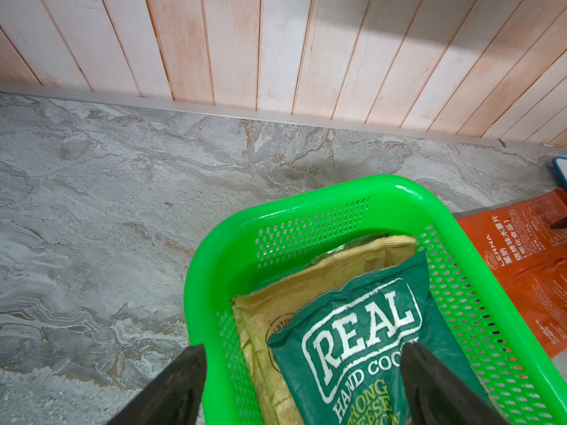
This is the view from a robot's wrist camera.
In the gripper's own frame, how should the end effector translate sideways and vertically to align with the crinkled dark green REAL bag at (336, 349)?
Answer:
Right 29 mm, then down 100 mm
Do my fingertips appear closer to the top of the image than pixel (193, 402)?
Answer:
Yes
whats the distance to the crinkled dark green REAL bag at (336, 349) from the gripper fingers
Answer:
127 mm
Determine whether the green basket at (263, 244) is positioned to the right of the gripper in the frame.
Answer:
No
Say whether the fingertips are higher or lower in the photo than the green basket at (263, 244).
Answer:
Lower
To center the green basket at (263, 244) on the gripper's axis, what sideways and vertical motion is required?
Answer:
Left 39 mm, then down 38 mm
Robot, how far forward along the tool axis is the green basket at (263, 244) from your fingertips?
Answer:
133 mm
